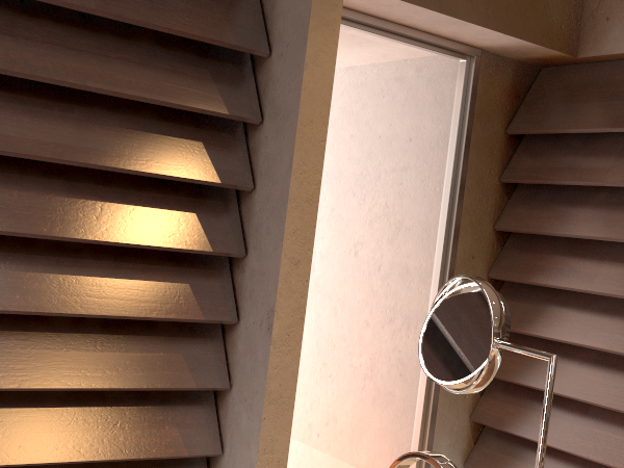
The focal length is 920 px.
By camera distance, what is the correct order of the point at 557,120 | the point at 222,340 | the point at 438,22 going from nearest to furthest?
the point at 222,340 → the point at 438,22 → the point at 557,120

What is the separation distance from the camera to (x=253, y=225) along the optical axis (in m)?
2.61

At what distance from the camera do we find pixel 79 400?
2.44 metres

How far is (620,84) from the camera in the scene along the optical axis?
329cm

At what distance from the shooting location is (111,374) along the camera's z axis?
2.42 meters

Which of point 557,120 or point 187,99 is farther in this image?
point 557,120

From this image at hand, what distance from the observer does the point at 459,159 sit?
11.5 feet

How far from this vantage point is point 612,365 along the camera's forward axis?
10.4 feet

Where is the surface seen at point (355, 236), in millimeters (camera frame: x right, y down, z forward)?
(153, 10, 3266)

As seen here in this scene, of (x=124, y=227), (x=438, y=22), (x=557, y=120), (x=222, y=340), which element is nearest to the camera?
(x=124, y=227)

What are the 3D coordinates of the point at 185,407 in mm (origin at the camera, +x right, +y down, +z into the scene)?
(-357, 490, 2608)

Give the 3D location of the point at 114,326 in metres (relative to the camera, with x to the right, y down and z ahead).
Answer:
(-0.53, 0.25, 2.49)

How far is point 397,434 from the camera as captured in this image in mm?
3443

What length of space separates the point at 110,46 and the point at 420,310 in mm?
1600

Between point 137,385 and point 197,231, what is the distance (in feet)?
1.46

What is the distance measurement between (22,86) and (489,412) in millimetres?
2144

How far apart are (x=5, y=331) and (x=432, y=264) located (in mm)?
1689

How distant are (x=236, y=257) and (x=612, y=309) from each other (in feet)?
4.55

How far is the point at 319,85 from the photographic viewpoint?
2.50 meters

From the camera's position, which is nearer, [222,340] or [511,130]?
[222,340]

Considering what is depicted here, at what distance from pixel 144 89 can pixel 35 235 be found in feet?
1.53

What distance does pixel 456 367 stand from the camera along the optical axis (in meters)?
1.39
